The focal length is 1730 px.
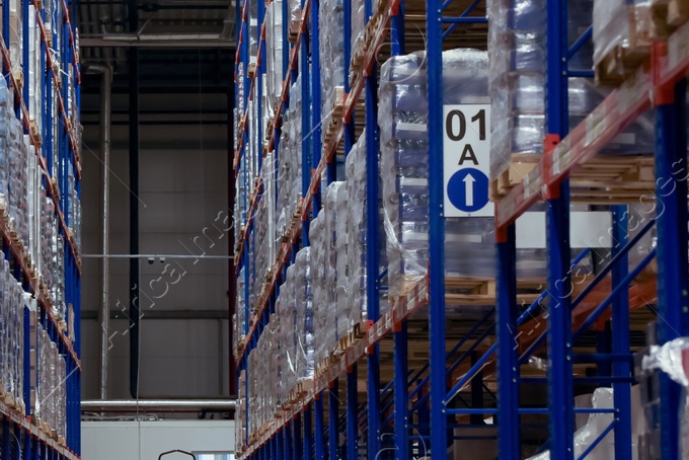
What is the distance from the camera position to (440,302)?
11.2 metres

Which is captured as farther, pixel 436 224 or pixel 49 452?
pixel 49 452

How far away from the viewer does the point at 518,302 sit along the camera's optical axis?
12420 mm

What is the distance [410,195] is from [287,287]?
29.7 feet

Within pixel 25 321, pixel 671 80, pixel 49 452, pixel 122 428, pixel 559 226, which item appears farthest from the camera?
pixel 122 428

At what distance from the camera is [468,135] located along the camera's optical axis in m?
11.1

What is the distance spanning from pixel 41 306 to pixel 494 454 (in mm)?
14600

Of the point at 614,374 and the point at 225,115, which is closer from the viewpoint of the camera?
the point at 614,374

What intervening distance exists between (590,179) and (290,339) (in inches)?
478

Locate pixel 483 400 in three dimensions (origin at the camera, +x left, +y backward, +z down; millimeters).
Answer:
(-1463, -18418, 1802)

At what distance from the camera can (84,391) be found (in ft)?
133

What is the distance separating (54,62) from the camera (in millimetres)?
29136

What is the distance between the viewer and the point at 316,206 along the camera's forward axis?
62.6 ft

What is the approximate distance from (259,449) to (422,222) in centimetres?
1933

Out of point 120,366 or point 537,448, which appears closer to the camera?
point 537,448

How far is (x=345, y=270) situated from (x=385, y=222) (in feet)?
8.80

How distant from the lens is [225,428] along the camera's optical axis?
39268mm

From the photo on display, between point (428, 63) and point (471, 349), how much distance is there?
3489 mm

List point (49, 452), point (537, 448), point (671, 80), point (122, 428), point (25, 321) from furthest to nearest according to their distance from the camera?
point (122, 428) → point (49, 452) → point (25, 321) → point (537, 448) → point (671, 80)

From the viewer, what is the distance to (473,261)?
11.5 m

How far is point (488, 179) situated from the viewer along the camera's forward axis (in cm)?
1089

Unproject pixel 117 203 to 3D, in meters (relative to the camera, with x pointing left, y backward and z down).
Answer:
(5.38, -40.66, -0.64)

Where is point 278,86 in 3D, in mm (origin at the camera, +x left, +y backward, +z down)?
(870, -22695, -1879)
